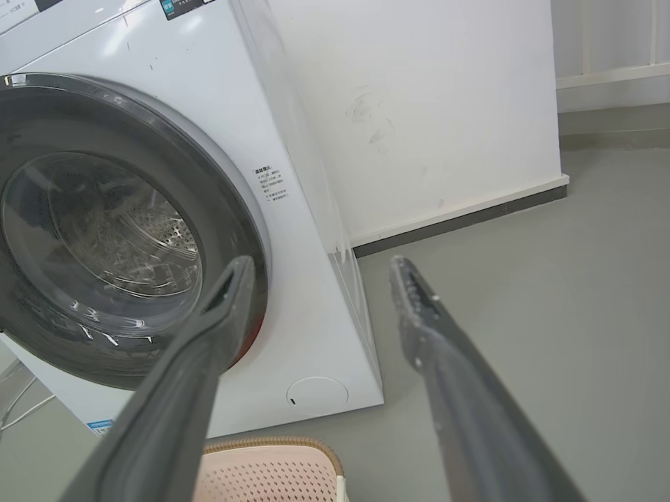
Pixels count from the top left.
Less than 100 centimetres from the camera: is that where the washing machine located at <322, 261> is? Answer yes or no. yes
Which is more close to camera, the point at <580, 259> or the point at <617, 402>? the point at <617, 402>
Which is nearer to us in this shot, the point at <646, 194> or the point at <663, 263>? the point at <663, 263>
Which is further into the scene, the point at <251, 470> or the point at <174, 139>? the point at <251, 470>
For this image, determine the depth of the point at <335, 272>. 54 centimetres
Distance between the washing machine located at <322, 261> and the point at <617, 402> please 55 centimetres
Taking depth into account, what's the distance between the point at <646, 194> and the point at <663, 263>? 34 centimetres
